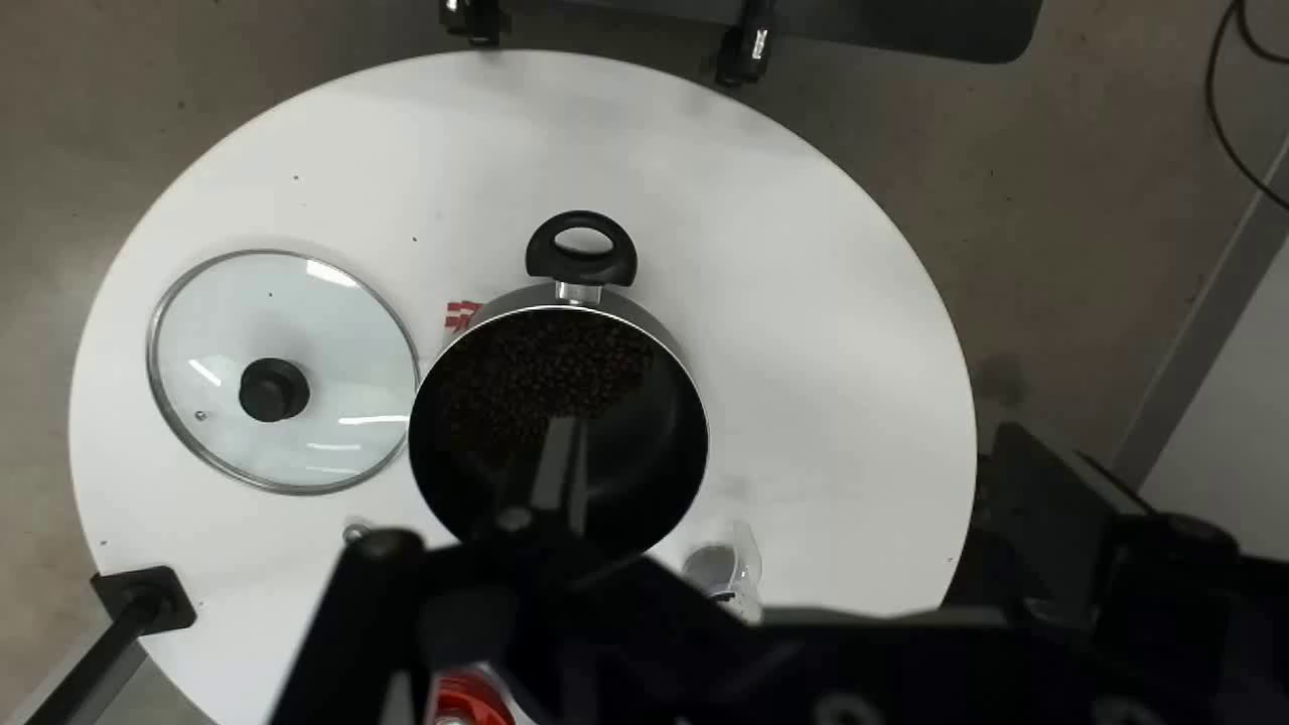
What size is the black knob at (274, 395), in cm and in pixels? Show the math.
Actual size ≈ 5.5 cm
Endpoints: (274, 358), (274, 421)
Size in pixels = 421 - 358 = 63 px
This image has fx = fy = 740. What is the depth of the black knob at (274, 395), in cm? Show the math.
Distance from the camera = focal length * actual size / size in pixels = 740 * 5.5 / 63 = 64.6 cm
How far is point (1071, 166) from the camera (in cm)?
134.7
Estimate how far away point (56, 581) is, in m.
1.705
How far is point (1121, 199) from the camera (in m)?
1.373
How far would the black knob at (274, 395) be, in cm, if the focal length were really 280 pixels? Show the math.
Distance from the camera = focal length * actual size / size in pixels = 280 * 5.5 / 63 = 24.4 cm
